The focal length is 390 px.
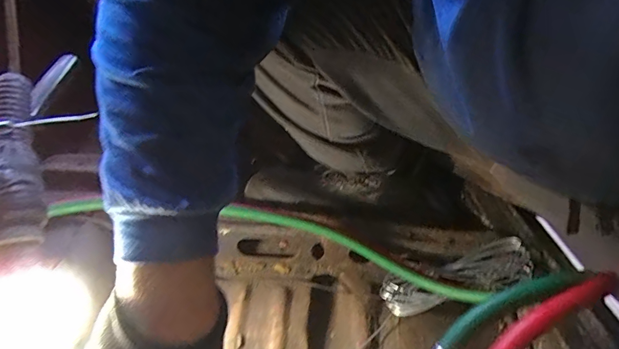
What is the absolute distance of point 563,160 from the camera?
10.91 inches

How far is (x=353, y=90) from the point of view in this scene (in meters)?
0.416

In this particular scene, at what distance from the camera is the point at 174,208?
247 millimetres

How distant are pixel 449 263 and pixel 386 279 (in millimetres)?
90

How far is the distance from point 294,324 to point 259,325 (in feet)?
0.147

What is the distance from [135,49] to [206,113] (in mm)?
59

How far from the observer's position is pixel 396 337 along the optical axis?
492mm

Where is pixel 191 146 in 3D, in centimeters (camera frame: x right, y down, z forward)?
(-7.9, -1.8, 25.9)

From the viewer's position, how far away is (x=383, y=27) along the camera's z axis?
375mm

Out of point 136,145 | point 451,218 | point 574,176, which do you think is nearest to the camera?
point 136,145

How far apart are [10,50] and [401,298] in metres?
0.517

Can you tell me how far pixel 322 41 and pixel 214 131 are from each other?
15.7cm

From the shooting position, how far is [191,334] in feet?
0.897

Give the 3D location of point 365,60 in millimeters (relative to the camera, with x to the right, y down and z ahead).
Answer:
(55, -113, 388)

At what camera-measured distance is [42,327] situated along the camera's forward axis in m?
0.376

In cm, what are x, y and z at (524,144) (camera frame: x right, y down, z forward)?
(15.7, -2.2, 28.8)

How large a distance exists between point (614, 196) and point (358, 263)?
13.23 inches

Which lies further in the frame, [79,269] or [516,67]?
[79,269]

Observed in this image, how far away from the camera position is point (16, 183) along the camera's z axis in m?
0.332

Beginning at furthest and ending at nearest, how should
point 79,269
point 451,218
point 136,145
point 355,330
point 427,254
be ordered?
point 451,218 → point 427,254 → point 355,330 → point 79,269 → point 136,145

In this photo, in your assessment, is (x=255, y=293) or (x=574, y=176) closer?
(x=574, y=176)

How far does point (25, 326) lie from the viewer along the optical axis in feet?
1.190

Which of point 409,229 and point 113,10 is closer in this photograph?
point 113,10
